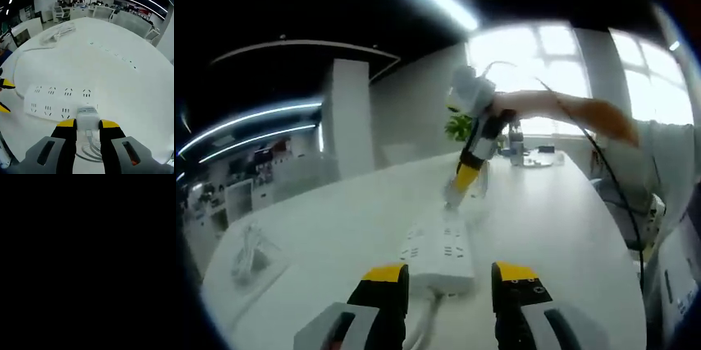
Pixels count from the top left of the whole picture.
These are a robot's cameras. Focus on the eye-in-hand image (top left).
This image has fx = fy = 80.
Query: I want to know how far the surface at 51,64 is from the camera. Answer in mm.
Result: About 255 mm.
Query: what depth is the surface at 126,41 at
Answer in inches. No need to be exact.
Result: That's 15 in.
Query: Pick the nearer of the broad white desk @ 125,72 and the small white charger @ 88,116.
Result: The small white charger, I think.
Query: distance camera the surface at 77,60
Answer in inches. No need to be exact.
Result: Close to 10 in.
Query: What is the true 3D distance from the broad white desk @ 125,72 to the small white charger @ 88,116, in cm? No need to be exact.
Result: approx 23 cm
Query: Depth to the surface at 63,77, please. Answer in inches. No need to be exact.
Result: The camera is 9 in from the surface at 63,77.
